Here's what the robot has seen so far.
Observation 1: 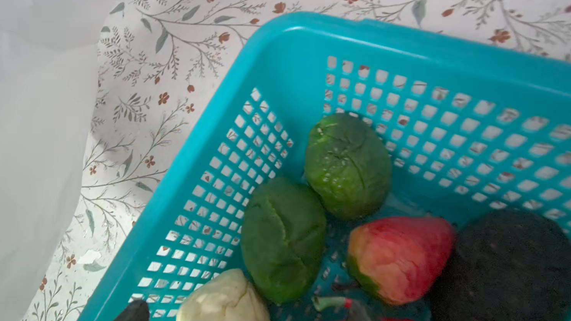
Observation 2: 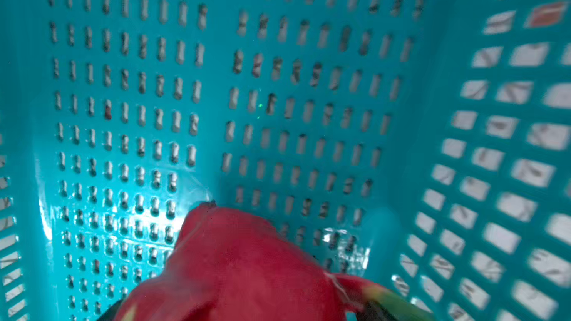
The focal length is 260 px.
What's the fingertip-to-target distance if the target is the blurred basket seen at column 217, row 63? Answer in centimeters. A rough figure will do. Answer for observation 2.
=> My estimate: 10 centimeters.
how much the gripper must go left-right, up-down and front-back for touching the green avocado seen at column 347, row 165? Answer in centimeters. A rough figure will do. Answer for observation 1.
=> I'd say 7 centimeters to the right, 1 centimeter up and 9 centimeters forward.
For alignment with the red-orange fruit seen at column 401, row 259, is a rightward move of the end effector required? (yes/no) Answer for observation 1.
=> Yes
